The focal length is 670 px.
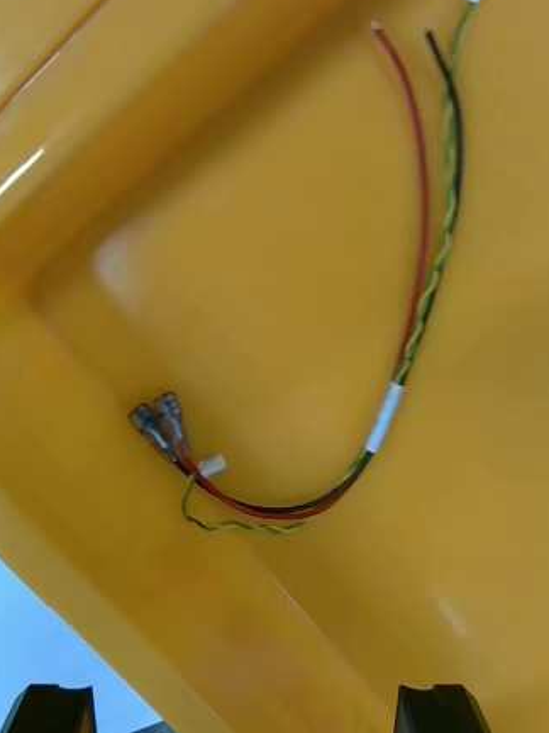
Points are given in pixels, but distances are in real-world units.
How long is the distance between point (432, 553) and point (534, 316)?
8.8 cm

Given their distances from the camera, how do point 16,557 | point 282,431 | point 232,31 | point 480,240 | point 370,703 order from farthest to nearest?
1. point 370,703
2. point 282,431
3. point 480,240
4. point 16,557
5. point 232,31

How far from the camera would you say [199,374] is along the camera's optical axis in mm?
217

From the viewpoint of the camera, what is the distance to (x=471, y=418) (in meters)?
0.211

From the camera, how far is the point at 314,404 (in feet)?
0.707

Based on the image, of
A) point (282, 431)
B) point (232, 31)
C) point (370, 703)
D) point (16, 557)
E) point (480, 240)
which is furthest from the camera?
point (370, 703)

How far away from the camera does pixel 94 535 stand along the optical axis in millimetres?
182

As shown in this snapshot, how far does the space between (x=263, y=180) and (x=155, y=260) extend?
41 millimetres

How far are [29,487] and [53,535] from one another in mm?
14

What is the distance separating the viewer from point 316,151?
0.619ft

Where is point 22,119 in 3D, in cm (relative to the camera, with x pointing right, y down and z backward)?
(-5.0, -4.9, -13.1)

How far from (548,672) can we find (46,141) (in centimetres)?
23.9

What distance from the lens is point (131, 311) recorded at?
212 millimetres

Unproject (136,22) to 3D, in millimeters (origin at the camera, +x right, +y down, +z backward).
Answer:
(-25, -63, -122)

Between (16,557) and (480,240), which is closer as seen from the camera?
(16,557)

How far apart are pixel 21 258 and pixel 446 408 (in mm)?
133

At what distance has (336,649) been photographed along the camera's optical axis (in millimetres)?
249

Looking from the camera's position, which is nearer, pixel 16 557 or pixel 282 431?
pixel 16 557

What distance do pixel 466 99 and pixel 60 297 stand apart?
5.25 inches

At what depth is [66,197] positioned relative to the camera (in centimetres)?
15.8

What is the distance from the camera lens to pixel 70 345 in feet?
0.713

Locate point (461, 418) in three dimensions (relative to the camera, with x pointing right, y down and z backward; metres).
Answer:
(0.058, 0.016, -0.211)
